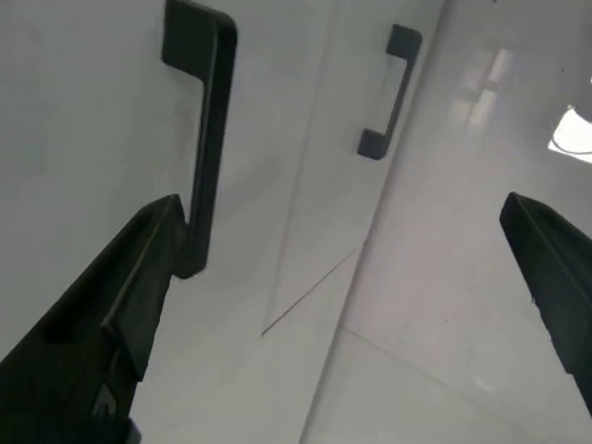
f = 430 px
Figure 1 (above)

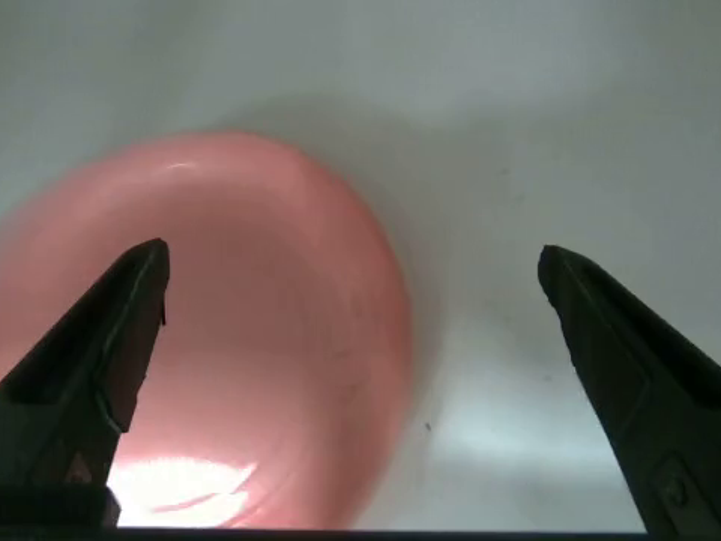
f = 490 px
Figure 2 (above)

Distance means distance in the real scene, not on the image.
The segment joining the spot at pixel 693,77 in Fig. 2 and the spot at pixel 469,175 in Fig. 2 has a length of 10 cm.
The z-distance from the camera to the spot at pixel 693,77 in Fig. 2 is 21 cm.
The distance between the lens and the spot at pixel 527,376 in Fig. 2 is 16 cm.
